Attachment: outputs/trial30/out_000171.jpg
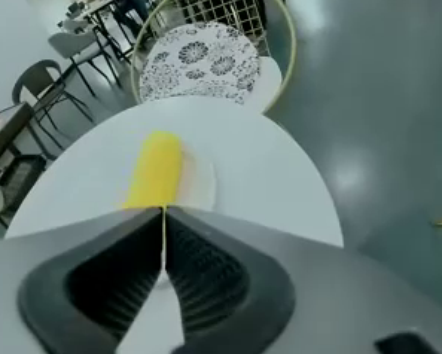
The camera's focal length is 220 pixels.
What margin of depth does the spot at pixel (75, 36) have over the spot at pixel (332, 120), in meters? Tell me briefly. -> Just about 0.379 meters.
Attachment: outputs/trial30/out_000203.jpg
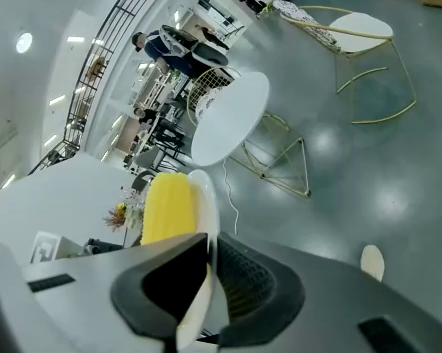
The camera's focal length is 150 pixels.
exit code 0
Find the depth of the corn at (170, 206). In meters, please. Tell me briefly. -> Its depth is about 0.133 meters.
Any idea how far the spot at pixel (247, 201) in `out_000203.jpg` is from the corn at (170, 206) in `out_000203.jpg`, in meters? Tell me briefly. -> Around 1.145 meters.
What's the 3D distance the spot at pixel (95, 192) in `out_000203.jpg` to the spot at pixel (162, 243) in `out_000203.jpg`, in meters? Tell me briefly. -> My estimate is 3.701 meters.
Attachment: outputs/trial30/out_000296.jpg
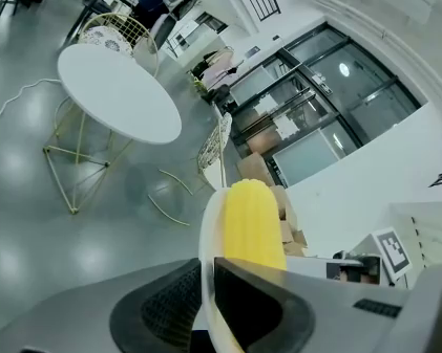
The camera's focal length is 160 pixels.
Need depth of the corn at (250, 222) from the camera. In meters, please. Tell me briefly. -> 0.124 meters from the camera.
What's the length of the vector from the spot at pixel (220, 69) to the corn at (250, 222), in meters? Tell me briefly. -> I get 4.837 meters.
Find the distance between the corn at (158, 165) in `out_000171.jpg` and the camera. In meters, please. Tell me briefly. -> I'd say 0.240 meters.
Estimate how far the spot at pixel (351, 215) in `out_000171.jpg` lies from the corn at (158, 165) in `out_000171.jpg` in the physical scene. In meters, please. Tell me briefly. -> Roughly 0.787 meters.
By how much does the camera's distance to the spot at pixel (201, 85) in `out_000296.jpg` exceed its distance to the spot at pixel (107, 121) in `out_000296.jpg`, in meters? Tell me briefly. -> It's 3.770 meters deeper.
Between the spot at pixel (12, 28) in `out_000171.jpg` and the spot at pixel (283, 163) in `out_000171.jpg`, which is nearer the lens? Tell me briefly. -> The spot at pixel (283, 163) in `out_000171.jpg` is the nearer one.
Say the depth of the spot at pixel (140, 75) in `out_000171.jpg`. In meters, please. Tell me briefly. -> It's 0.694 meters away.
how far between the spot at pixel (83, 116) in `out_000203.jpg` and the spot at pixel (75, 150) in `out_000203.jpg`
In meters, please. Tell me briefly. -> The distance is about 1.404 meters.
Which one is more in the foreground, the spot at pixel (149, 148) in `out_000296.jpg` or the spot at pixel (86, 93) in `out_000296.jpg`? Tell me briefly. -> That would be the spot at pixel (86, 93) in `out_000296.jpg`.
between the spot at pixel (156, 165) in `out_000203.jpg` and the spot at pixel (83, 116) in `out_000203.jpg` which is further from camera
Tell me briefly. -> I think the spot at pixel (83, 116) in `out_000203.jpg`.
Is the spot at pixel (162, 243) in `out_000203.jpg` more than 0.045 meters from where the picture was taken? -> yes
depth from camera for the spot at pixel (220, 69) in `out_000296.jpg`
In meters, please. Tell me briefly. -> Looks like 3.930 meters.
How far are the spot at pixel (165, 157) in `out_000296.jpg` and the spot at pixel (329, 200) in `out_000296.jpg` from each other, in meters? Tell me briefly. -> Approximately 2.946 meters.
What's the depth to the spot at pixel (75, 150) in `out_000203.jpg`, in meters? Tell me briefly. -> Somewhere near 4.362 meters.
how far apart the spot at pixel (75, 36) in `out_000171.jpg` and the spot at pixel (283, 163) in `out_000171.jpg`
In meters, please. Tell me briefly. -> Around 2.087 meters, point to point.
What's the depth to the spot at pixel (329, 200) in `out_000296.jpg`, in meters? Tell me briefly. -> About 2.731 meters from the camera.
